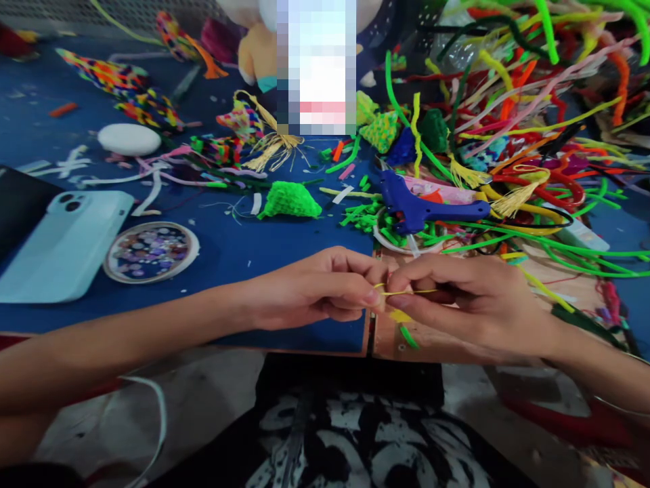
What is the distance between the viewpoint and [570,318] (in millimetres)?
187

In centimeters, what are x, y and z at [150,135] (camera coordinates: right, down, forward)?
(-21.2, -17.8, 31.5)

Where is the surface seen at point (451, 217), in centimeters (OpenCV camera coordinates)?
(13.8, -3.9, 21.8)

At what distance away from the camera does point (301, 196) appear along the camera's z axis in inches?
9.28

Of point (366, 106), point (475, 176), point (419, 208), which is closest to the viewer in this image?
point (419, 208)

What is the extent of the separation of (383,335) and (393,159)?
0.914 ft

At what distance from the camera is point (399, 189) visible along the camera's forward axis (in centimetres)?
23.2

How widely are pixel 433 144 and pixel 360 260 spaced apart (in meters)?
0.237

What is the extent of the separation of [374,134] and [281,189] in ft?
0.549

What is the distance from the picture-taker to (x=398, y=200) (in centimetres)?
22.9

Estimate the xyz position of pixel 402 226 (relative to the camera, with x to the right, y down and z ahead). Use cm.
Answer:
(8.2, -2.5, 22.0)

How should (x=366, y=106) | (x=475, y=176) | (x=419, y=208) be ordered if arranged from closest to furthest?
(x=419, y=208) → (x=475, y=176) → (x=366, y=106)

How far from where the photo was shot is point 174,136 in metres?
0.335

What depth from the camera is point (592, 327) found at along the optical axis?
7.15 inches

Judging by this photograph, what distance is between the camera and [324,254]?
15.5cm

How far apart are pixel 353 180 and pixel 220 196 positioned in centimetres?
16.2

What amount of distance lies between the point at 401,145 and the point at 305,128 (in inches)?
7.63

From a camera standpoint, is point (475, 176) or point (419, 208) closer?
point (419, 208)

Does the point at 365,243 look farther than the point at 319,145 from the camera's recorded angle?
No

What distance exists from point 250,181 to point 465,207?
257mm

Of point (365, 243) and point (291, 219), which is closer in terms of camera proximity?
point (365, 243)

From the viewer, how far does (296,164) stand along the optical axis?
0.298 meters

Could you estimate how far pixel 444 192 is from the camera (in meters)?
0.253
